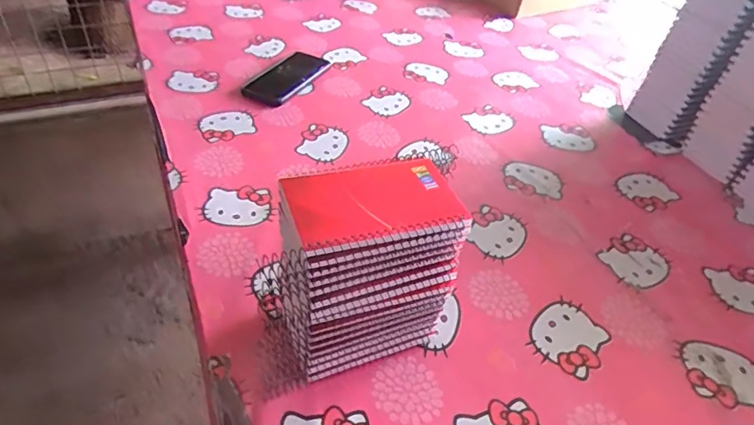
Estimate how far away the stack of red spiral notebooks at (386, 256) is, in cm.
45.3
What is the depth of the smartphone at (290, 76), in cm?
86.2
